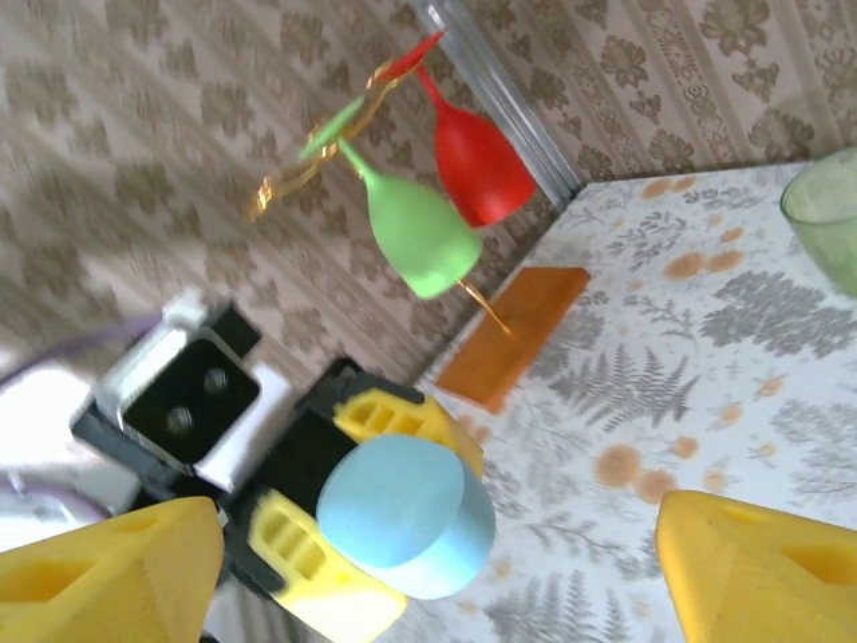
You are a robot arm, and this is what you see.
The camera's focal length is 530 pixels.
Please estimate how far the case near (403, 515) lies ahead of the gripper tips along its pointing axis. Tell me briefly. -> That'd be 3.6 cm.
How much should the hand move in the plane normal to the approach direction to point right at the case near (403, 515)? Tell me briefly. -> You'd move 0.9 cm to the left and 3.6 cm down.
